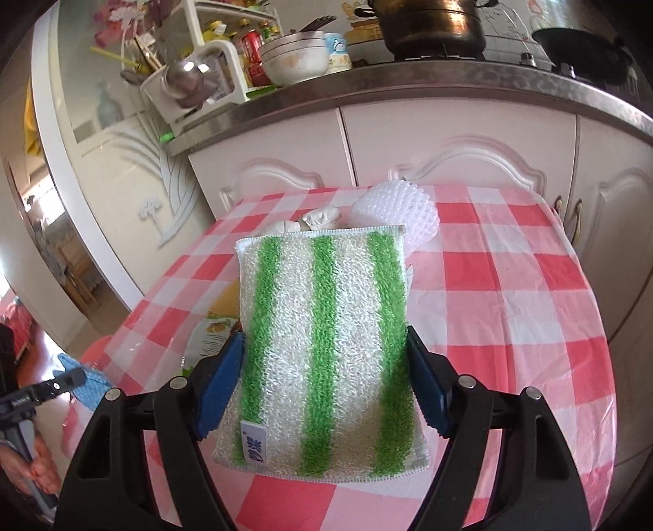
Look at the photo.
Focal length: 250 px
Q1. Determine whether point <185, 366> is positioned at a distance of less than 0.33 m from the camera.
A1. yes

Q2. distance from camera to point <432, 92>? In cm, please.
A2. 27.5 cm

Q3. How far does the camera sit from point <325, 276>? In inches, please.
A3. 4.7 in

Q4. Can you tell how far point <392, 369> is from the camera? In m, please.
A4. 0.097 m

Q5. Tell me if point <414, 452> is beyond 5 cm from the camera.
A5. yes

